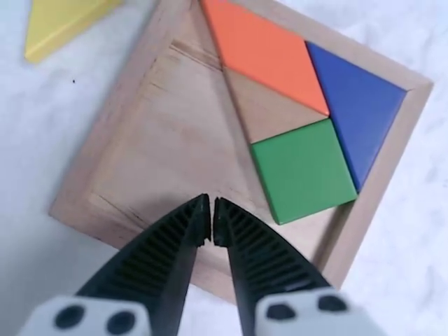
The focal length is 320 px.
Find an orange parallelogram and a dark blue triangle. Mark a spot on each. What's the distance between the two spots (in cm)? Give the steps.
Orange parallelogram: pixel (266, 52), depth ~ 13.4 cm
Dark blue triangle: pixel (357, 113), depth ~ 13.2 cm
Offset across the image ~ 4.5 cm
Depth offset = 13.4 - 13.2 = 0.2 cm
Total distance = sqrt(offset across the image**2 + depth offset**2) = sqrt(4.5**2 + 0.2**2) = 4.5 cm
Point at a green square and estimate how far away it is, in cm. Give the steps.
Pixel: (304, 169)
Edge pixels: (289, 131), (317, 211)
Apparent size = sqrt((317 - 289)**2 + (211 - 131)**2) = 85 px
True size ~ 3.5 cm
Distance = focal length * true size / apparent size = 320 * 3.5 / 85 = 13.2 cm
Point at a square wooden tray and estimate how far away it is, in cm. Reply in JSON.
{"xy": [96, 150], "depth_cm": 13.5}
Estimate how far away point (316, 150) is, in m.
0.131
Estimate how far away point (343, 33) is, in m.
0.143
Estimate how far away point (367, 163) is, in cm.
13.1
